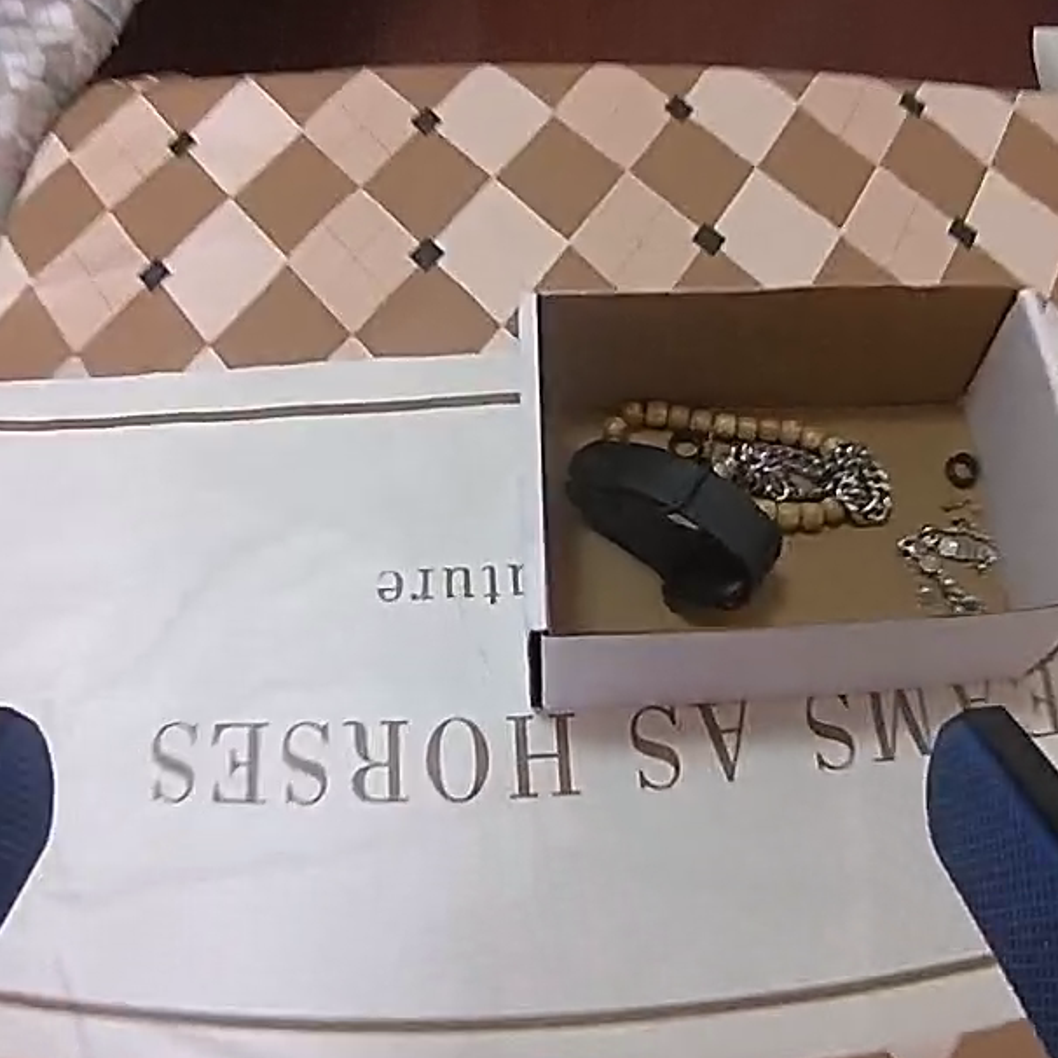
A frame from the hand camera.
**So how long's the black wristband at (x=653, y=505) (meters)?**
approx. 0.071 meters

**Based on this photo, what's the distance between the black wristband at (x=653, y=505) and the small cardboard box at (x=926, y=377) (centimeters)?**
approx. 13.4 centimeters

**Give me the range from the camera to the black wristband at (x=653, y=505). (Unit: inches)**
approx. 13.2 inches

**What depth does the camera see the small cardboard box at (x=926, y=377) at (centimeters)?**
approx. 38.8 centimeters

